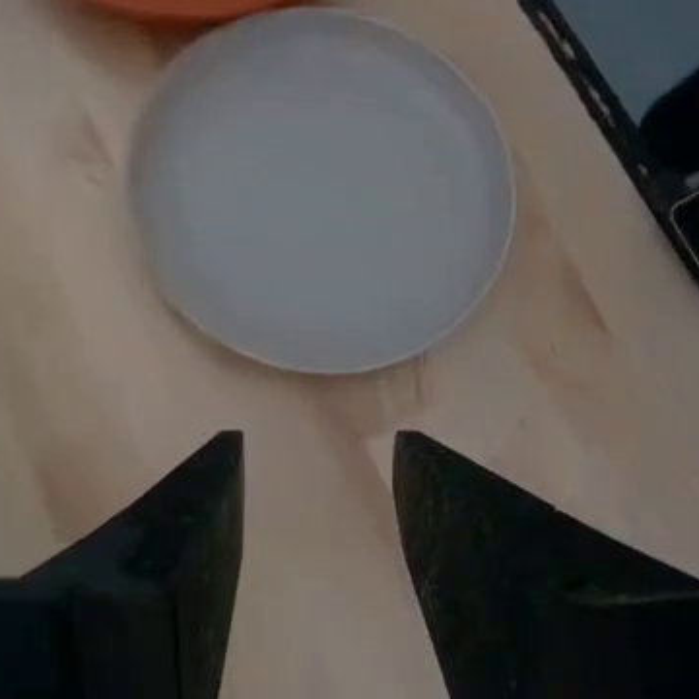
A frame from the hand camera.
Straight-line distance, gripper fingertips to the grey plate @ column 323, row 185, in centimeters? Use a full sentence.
Measured at the fingertips, my distance to the grey plate @ column 323, row 185 is 24.2cm.
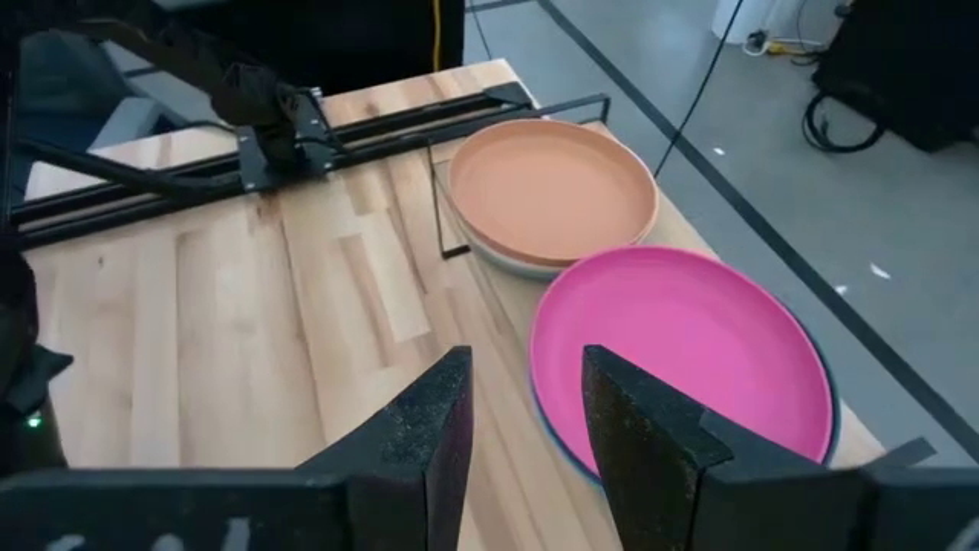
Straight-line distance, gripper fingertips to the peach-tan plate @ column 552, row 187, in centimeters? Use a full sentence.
Measured at the fingertips, my distance to the peach-tan plate @ column 552, row 187 is 39.4cm.
